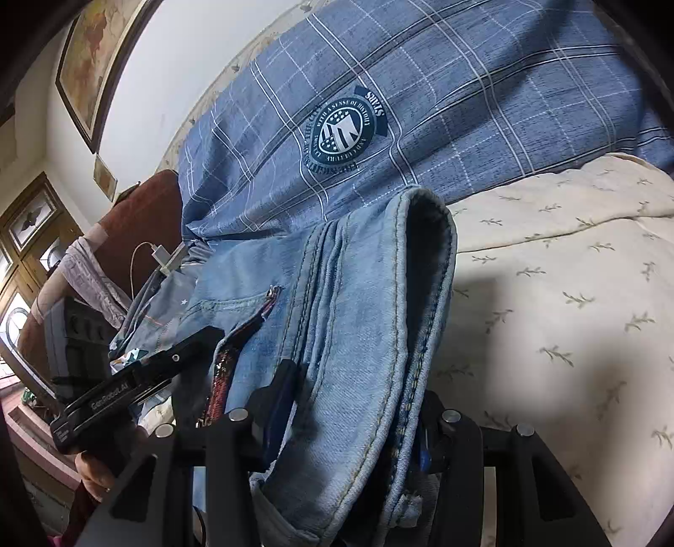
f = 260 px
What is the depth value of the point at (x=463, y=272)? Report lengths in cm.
21.8 cm
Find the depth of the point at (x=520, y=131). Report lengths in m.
0.211 m
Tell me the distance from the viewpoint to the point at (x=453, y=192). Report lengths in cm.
28.3 cm
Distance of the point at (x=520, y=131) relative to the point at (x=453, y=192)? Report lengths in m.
0.130 m
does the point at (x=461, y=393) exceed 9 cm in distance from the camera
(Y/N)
Y
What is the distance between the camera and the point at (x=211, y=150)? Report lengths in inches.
17.9 in
